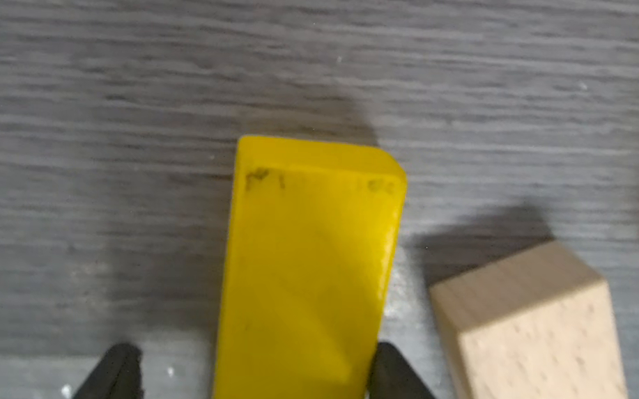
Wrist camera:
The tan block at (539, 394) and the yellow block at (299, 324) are 0.048 metres apart.
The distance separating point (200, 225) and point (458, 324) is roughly 0.050 metres.
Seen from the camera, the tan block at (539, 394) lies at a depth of 0.100 metres.
